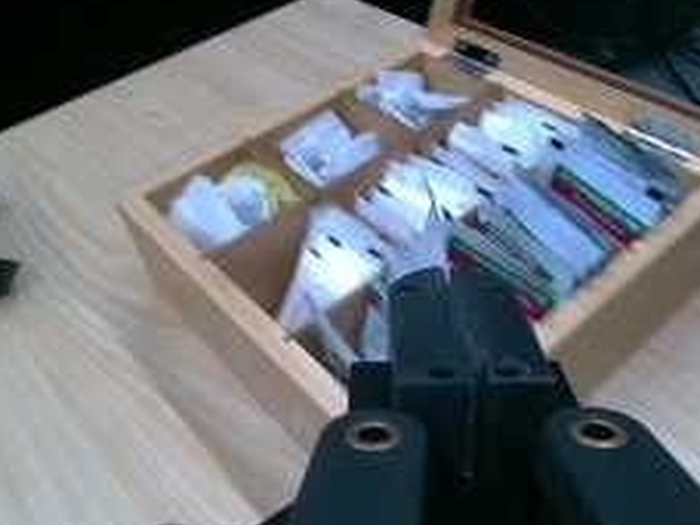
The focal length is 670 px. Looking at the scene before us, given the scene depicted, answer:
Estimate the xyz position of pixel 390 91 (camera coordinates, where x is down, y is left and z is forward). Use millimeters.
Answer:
(-108, -26, 425)

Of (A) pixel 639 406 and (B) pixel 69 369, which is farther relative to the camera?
(B) pixel 69 369

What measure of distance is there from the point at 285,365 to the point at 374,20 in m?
0.47

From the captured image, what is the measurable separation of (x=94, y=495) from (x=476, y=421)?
295 millimetres

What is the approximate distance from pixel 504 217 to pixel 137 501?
0.22m

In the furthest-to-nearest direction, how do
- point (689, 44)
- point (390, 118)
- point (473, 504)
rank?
point (689, 44), point (390, 118), point (473, 504)

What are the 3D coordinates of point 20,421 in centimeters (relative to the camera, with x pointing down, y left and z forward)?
(8.4, 17.3, 36.1)

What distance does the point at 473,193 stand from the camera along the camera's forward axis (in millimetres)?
338

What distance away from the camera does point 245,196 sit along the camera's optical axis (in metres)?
0.37

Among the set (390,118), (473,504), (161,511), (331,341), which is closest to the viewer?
(473,504)

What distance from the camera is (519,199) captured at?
309 mm

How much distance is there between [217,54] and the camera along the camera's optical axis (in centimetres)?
63.4

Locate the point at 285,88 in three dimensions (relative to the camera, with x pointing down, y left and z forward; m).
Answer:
(-0.148, 0.054, 0.576)

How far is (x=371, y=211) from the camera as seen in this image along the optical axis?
336 millimetres

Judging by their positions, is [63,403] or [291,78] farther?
[291,78]

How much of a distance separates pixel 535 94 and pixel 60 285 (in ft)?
1.04

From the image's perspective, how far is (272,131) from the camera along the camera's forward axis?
39.8 centimetres

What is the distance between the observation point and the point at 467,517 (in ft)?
0.26

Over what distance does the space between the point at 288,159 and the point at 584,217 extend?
0.17 m

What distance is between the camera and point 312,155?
1.322 ft

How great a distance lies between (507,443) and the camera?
0.08 metres

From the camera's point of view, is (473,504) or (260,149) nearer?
(473,504)

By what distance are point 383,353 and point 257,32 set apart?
465mm
